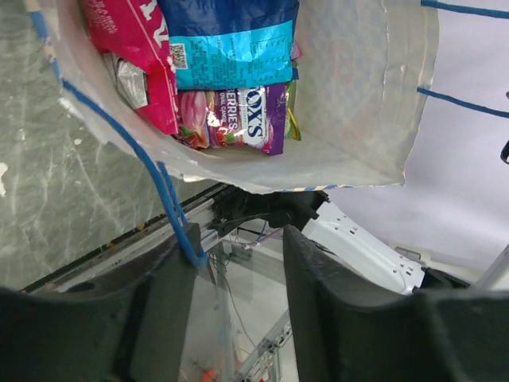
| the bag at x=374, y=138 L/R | Right |
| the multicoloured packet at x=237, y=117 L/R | Left |
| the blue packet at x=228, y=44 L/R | Left |
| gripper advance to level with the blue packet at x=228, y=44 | 235 millimeters |
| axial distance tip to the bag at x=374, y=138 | 188 millimeters |
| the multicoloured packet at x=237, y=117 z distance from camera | 379 millimeters |
